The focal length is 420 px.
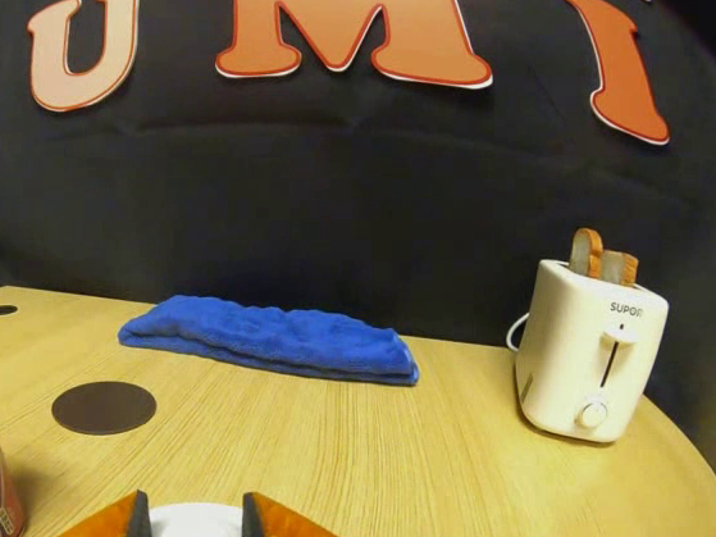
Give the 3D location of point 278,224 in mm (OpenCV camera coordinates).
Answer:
(-106, -68, 552)

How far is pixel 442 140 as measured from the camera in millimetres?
499

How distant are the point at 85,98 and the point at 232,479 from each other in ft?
2.180

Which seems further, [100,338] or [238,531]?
[100,338]

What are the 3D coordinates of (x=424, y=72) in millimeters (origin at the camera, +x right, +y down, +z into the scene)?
(112, -279, 474)

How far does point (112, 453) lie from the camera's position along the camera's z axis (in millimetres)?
229

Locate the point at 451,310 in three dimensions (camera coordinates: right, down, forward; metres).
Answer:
(0.133, 0.061, 0.564)

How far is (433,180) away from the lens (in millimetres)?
515

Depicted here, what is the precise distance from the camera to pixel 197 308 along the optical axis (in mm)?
499

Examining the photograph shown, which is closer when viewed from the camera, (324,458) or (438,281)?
(324,458)

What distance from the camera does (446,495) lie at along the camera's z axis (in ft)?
0.843

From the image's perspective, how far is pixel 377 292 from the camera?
564 mm

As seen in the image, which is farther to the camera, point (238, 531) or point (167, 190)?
point (167, 190)

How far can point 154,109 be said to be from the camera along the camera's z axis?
51.9 cm

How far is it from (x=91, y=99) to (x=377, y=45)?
45.1 centimetres

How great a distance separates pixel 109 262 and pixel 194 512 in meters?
0.571

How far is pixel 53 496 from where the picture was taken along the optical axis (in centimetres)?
16.4

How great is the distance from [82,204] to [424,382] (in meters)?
0.589

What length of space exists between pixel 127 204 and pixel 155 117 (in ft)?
0.539

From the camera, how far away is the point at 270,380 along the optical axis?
410 mm

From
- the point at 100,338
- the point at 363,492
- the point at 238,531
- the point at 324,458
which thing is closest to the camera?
the point at 238,531

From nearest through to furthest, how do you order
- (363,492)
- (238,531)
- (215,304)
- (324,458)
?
1. (238,531)
2. (363,492)
3. (324,458)
4. (215,304)

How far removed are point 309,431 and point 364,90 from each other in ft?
1.480
